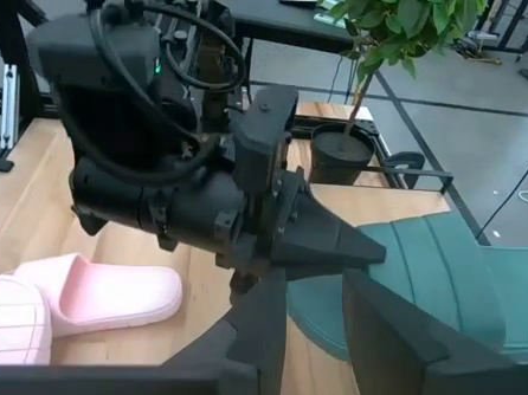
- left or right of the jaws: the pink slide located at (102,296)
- left
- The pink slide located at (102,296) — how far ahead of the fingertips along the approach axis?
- 12.4 inches
